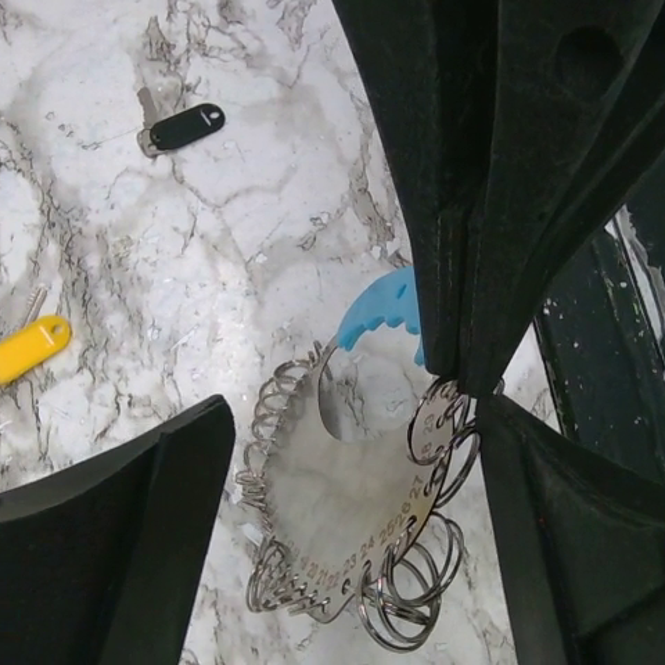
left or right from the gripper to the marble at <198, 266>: Left.
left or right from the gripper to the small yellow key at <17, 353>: Left.
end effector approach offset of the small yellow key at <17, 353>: 10 centimetres.
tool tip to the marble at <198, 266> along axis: 15 centimetres.
